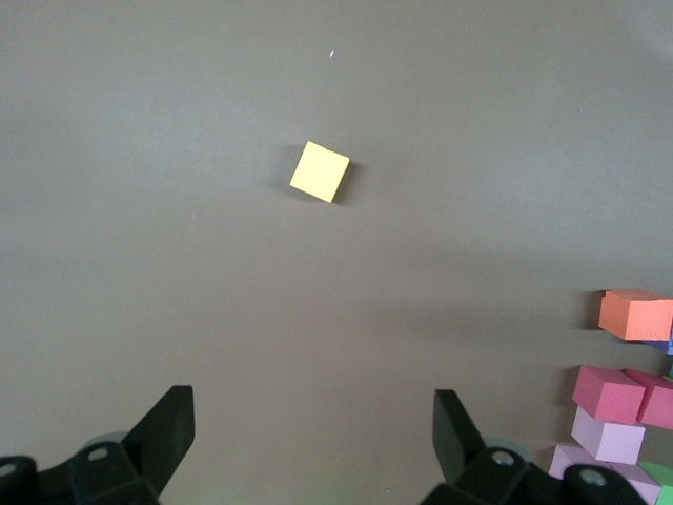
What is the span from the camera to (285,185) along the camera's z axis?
596mm

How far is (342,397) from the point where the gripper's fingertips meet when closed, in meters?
0.510

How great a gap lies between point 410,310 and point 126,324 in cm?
44.1

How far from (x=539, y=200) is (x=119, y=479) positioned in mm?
626

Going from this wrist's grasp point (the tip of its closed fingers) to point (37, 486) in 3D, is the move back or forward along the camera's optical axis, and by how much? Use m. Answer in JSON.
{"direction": "back", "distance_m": 0.065}

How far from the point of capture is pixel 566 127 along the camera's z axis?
58.1 centimetres

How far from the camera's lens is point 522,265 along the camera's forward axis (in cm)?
61.3

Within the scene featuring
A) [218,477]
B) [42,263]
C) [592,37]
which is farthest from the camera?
[218,477]

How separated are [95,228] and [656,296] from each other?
0.829m

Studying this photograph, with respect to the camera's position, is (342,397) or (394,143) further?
(342,397)

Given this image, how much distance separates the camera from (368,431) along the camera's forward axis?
658 millimetres

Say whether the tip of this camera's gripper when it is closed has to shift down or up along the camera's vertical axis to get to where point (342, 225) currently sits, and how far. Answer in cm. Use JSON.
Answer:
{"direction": "up", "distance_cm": 10.9}

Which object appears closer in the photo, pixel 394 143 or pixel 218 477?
pixel 394 143

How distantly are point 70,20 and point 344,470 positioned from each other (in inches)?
31.03

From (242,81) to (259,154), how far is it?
4.04 inches

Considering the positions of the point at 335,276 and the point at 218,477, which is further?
the point at 218,477

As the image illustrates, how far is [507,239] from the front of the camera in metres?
0.607

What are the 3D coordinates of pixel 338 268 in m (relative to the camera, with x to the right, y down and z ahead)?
(-0.003, 0.018, 0.615)

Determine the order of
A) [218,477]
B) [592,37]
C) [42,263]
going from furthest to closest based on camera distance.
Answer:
[218,477] > [42,263] > [592,37]

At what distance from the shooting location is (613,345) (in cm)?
63.3

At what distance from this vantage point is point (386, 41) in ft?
1.852

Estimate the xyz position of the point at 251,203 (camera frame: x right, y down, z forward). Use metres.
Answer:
(-0.130, -0.079, 0.601)

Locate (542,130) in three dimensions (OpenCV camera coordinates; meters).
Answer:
(0.291, -0.181, 0.582)

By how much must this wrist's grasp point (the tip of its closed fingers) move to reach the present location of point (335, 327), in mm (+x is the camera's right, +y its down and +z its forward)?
(4, 47, 466)

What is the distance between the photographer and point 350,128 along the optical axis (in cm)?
58.3

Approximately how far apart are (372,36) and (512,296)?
431 millimetres

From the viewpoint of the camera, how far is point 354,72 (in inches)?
22.48
